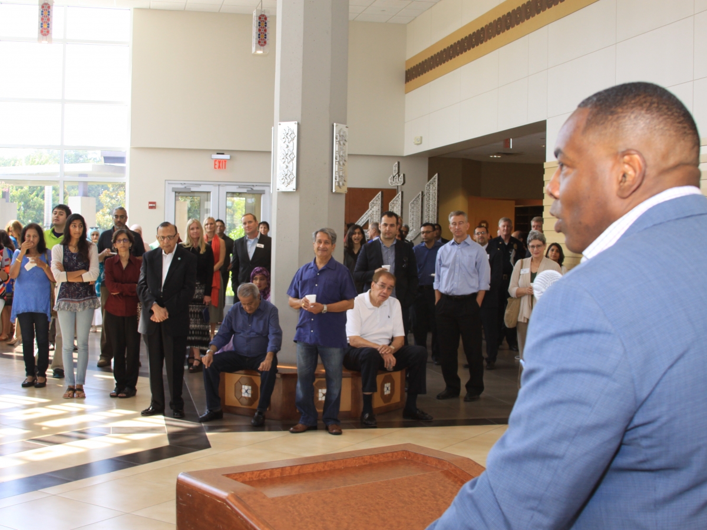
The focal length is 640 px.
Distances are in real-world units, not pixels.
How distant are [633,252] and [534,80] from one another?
8.68 m

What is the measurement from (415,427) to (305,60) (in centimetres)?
320

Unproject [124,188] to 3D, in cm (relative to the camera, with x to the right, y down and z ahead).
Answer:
(-476, -159, 1336)

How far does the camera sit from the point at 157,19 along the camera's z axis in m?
12.4

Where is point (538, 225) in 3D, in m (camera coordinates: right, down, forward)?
(2.29, -0.48, 7.96)

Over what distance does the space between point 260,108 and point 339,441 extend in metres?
9.39

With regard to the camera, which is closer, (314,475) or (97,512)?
(314,475)

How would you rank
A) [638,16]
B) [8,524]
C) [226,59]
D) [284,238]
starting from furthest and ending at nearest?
[226,59] → [638,16] → [284,238] → [8,524]

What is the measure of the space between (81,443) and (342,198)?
287 cm

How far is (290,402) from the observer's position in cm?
528

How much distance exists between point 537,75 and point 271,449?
21.6ft

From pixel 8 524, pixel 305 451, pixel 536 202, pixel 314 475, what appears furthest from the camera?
pixel 536 202

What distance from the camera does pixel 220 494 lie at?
4.79 ft

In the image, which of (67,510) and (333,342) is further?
(333,342)

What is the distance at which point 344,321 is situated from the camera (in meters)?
5.01

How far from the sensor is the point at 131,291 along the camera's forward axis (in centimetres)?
576

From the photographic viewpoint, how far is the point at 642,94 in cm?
89

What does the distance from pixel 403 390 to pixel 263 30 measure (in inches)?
219

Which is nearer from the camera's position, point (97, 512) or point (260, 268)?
point (97, 512)

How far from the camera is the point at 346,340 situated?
4980 mm

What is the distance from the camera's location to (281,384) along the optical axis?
207 inches

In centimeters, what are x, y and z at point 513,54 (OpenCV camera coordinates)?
(231, -304, 930)

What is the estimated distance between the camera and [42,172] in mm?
13116
